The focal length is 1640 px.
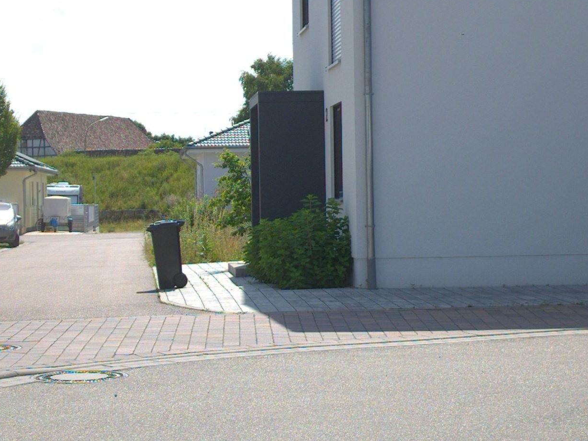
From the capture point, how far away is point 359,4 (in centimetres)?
2229

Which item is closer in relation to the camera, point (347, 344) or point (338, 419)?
point (338, 419)

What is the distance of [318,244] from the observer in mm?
22225

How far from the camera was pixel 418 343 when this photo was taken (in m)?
15.7

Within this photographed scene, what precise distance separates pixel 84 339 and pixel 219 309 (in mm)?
3349

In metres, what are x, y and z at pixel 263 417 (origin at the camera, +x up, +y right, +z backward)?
(-1.32, -0.21, -11.00)

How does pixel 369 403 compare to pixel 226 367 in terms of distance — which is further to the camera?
pixel 226 367

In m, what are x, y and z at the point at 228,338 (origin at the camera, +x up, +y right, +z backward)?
(-1.14, -0.64, -15.86)

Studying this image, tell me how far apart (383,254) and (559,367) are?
7.72 metres

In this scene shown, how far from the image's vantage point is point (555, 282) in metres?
21.6

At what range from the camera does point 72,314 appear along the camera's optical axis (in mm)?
18765

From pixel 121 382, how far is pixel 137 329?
392 centimetres

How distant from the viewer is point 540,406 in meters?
11.7

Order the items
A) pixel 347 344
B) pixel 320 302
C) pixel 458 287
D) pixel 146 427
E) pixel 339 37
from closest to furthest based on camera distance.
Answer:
pixel 146 427
pixel 347 344
pixel 320 302
pixel 458 287
pixel 339 37

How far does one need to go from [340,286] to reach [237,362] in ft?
25.3

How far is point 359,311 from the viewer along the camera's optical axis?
18.5 m

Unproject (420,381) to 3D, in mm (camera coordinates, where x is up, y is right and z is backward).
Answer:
(-1259, 991, -12879)

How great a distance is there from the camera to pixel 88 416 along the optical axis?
11.1m

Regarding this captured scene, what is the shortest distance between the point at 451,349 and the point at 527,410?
373 centimetres

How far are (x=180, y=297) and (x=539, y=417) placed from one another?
34.2 feet

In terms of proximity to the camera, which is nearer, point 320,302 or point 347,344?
point 347,344

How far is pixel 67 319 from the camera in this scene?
18185 mm

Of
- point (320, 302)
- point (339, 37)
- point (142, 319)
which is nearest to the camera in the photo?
point (142, 319)
